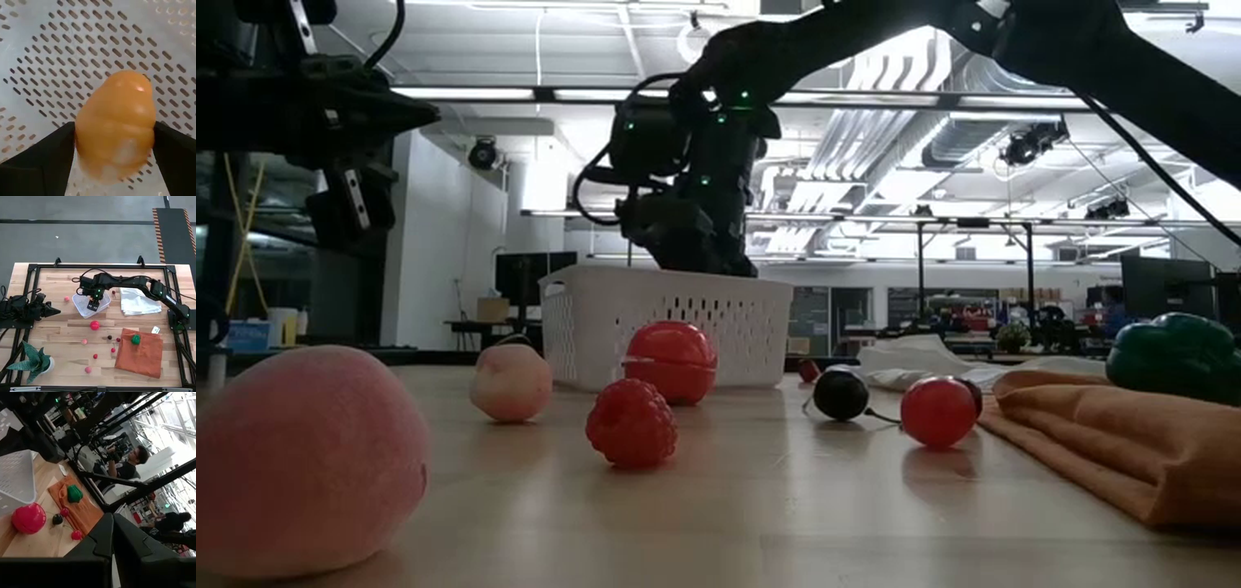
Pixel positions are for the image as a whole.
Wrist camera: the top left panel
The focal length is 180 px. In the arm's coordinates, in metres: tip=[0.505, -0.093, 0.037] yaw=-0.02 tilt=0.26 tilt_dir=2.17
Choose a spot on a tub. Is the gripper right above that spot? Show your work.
Tub: pixel (30, 54)
Going straight down, the gripper lands at: (115, 128)
Error right in the image ≈ -0.071 m
Error up in the image ≈ 0.048 m
Image right, in the arm's axes = (cos(yaw), sin(yaw)) = (cos(-0.02), sin(-0.02)) = (1.000, -0.020)
Image up, in the arm's axes = (-sin(yaw), cos(yaw)) = (0.020, 1.000)
Move = error right · image right + error up · image up = -0.071 · (1.000, -0.020) + 0.048 · (0.020, 1.000) = (-0.070, 0.049) m
New position = tip + move = (0.505, -0.093) + (-0.070, 0.049) = (0.435, -0.044) m
Length of the move = √((-0.070)² + 0.049²) = 0.085 m
Lined up (within 0.02 m)? 0.085 ≥ 0.02, so no
